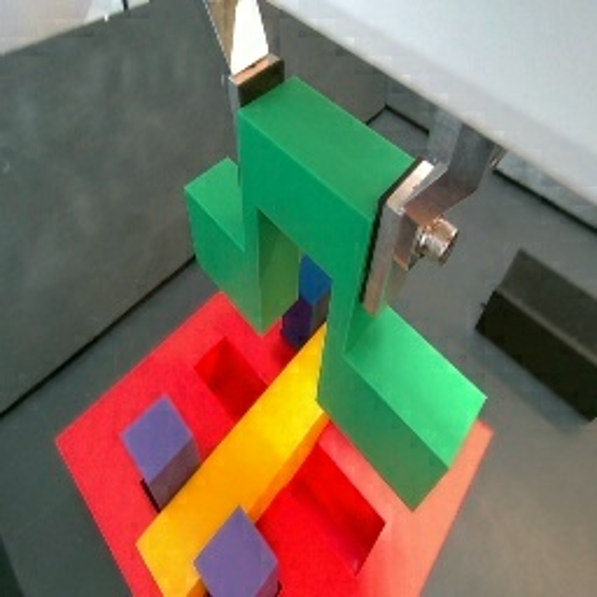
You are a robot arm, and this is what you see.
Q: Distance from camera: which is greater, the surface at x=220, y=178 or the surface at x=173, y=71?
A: the surface at x=173, y=71
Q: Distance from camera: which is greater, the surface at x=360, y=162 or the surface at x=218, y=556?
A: the surface at x=218, y=556
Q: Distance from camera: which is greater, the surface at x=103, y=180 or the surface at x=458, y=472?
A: the surface at x=103, y=180
